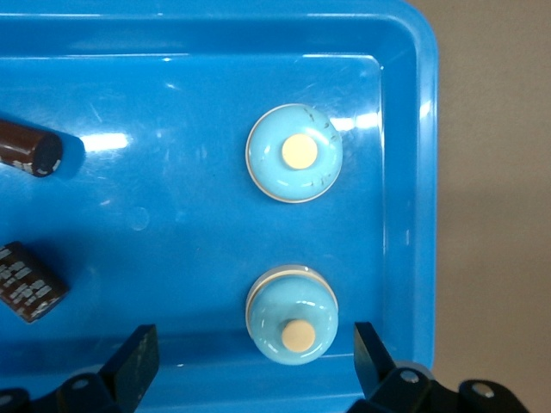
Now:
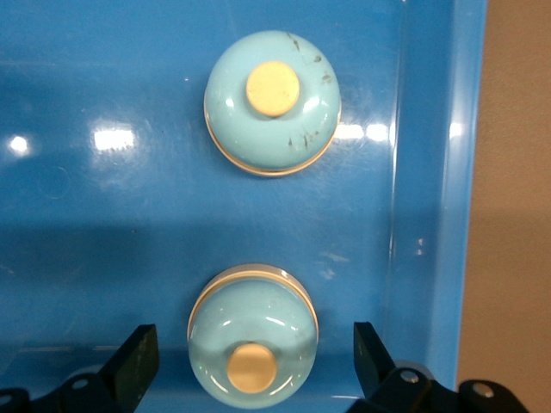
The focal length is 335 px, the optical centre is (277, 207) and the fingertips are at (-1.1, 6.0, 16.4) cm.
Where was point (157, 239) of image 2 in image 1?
[217, 253]
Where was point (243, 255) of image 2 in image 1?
[279, 260]
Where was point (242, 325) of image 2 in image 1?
[288, 308]
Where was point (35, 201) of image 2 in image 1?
[124, 232]
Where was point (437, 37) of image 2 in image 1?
[407, 96]
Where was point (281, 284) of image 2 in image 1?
[309, 278]
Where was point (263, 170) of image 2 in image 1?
[292, 200]
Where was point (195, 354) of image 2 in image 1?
[256, 331]
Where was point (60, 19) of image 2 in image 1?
[135, 100]
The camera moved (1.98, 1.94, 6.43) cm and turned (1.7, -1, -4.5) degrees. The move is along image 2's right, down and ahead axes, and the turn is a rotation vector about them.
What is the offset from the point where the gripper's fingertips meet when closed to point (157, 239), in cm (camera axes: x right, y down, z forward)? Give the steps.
Match in image 1: (217, 253)
Lens distortion: small
With the camera's turn undone = (217, 253) rotated by (-1.7, 1, 4.5) degrees = (219, 258)
Disparity in x = 219 - 157 = 62 px
Pixels from centre = 219 - 277 = -58 px
Depth = (focal length × move right - pixels from centre × move ahead) / disparity = (335 × 1.98 - (-58) × 6.43) / 62 = (663.3 - (-372.94)) / 62 = 1036.24 / 62 = 16.7 cm
Right of the camera = (x - centre x) × depth / focal length = (157 - 277) × 16.7 / 335 = -6.0 cm
Down from the camera = (y - centre y) × depth / focal length = (239 - 207) × 16.7 / 335 = 1.6 cm
From the fingertips = (right, down, depth) - fingertips = (-6.0, 1.6, 16.7) - (-1.1, 6.0, 16.4) = (-4.9, -4.4, 0.3) cm
Would closing now pinch that exact spot? no
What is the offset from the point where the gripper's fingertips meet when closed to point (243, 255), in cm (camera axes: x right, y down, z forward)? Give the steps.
Match in image 1: (279, 260)
Lens distortion: small
With the camera's turn undone = (279, 260) rotated by (-1.7, 1, 4.5) degrees = (280, 270)
Disparity in x = 280 - 243 = 37 px
Pixels from centre = 280 - 277 = 3 px
Depth = (focal length × move right - pixels from centre × move ahead) / disparity = (335 × 1.98 - 3 × 6.43) / 37 = (663.3 - 19.29) / 37 = 644.01 / 37 = 17.4 cm
Right of the camera = (x - centre x) × depth / focal length = (243 - 277) × 17.4 / 335 = -1.8 cm
Down from the camera = (y - centre y) × depth / focal length = (255 - 207) × 17.4 / 335 = 2.5 cm
From the fingertips = (right, down, depth) - fingertips = (-1.8, 2.5, 17.4) - (-1.1, 6.0, 16.4) = (-0.7, -3.5, 1.0) cm
Would closing now pinch that exact spot? no
